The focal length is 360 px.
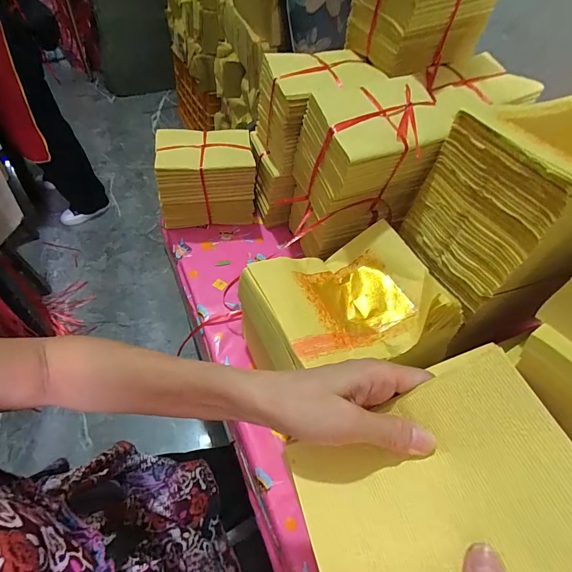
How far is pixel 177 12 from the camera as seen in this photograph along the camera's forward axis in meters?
1.859

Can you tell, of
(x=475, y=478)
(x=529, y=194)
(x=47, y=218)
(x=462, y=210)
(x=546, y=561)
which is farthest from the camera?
(x=47, y=218)

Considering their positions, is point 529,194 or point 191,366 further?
point 529,194

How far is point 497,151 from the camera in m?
0.382

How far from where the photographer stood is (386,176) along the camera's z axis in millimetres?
471

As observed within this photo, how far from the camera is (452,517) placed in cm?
22.4

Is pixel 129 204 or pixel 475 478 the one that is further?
pixel 129 204

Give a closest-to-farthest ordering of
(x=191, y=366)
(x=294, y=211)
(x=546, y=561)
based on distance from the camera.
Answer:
(x=546, y=561), (x=191, y=366), (x=294, y=211)

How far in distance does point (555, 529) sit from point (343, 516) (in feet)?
0.363

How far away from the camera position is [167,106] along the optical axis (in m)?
2.245

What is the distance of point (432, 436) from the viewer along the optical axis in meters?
0.243

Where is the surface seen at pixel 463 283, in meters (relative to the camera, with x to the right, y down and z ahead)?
(0.213, -0.004, 0.458)

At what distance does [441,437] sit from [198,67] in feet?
6.556

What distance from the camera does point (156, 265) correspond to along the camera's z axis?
153.0 centimetres

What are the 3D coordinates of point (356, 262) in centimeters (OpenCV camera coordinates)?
(9.1, -3.2, 48.8)

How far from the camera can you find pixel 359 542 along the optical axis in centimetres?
22.8

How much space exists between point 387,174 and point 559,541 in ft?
1.257

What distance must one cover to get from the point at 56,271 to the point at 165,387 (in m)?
1.450

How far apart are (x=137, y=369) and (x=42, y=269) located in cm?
144.3

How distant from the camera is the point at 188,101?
2050 millimetres

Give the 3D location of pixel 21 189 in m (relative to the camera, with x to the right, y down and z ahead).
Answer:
(-1.300, -0.474, 1.659)

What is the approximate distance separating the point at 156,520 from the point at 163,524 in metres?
0.011

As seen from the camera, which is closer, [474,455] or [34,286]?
[474,455]
